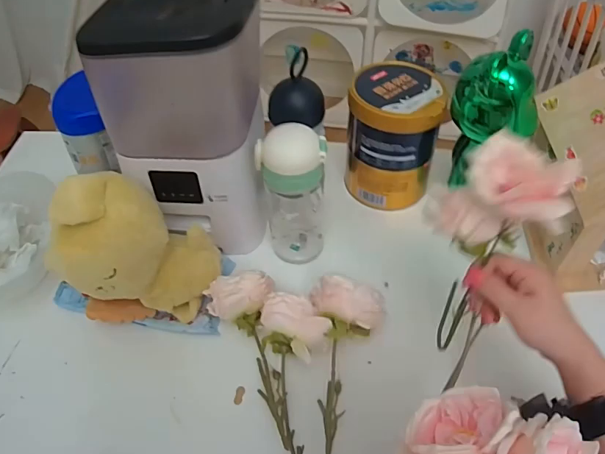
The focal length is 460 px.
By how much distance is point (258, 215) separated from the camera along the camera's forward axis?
0.581 m

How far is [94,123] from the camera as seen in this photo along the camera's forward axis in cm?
51.7

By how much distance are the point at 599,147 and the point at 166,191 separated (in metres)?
0.525

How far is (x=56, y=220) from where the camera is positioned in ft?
1.329

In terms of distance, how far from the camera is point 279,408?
17.85 inches

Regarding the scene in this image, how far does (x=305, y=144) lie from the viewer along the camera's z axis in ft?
1.552

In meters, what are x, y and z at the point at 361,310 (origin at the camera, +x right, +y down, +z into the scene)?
(0.063, 0.091, 0.488)

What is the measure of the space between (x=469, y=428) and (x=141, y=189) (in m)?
0.390

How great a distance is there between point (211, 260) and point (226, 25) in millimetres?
261

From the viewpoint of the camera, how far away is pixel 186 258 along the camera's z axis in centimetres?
49.8

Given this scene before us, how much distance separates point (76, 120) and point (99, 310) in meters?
0.235

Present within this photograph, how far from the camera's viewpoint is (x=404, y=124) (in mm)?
529

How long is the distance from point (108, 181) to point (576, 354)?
0.463 meters

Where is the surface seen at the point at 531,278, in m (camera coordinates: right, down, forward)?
(0.180, 0.044, 0.327)

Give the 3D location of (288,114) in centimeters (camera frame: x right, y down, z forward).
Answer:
(-2.0, -14.2, 57.1)

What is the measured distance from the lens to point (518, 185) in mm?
279

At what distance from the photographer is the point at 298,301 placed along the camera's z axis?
0.491 meters
